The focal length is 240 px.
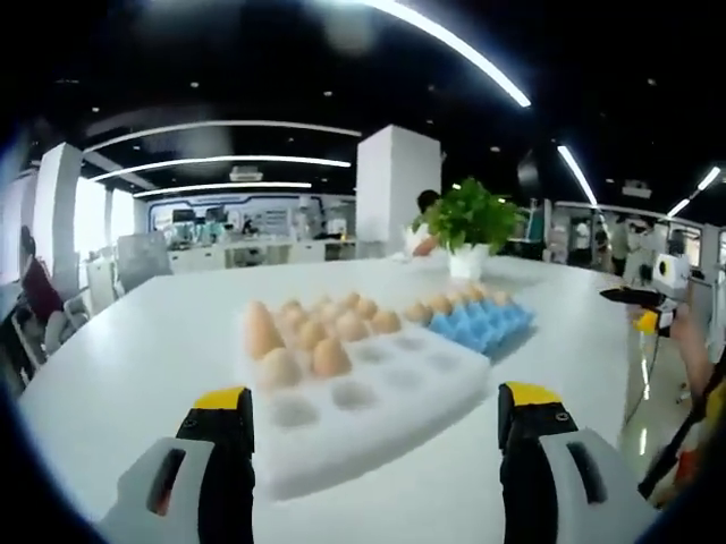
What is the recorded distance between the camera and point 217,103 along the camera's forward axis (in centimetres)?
198.3

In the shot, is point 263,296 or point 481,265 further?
point 481,265

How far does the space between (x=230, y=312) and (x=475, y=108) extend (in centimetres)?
366.9

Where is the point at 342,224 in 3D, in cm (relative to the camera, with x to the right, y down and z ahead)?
(-46.3, -84.1, 379.4)

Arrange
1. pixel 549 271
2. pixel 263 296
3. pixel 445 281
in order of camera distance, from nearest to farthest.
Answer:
pixel 263 296
pixel 445 281
pixel 549 271

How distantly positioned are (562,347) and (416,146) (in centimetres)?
384.1

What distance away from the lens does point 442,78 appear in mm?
2006

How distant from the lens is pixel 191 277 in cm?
77.2

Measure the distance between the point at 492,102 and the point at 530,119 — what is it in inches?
30.21

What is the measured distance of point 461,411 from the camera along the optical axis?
0.642ft

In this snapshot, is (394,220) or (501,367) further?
(394,220)

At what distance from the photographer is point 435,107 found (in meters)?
2.68

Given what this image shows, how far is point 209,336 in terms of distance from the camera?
326 millimetres

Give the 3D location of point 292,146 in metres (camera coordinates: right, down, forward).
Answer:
(-1.530, -2.538, 4.009)

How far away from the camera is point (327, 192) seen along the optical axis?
19.652ft

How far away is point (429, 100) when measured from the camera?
251.6cm

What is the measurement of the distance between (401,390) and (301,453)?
10.2 centimetres

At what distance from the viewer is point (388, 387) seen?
19.9 centimetres

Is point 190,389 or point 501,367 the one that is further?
point 501,367

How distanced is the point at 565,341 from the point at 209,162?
571.5 cm

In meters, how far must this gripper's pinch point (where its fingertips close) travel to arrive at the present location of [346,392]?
0.08

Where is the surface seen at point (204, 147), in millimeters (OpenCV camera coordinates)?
(-3057, -2383, 3164)

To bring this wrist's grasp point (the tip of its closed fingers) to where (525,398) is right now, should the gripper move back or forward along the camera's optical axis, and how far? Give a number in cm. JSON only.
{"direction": "back", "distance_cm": 4.6}

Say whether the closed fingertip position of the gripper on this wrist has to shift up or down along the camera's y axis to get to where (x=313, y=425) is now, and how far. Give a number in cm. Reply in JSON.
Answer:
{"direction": "down", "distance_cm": 5.9}

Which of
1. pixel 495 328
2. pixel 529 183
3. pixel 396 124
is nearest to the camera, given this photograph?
pixel 495 328

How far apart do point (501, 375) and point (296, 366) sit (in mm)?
238

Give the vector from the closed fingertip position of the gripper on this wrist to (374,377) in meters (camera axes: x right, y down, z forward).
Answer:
(0.006, 0.043, 0.086)
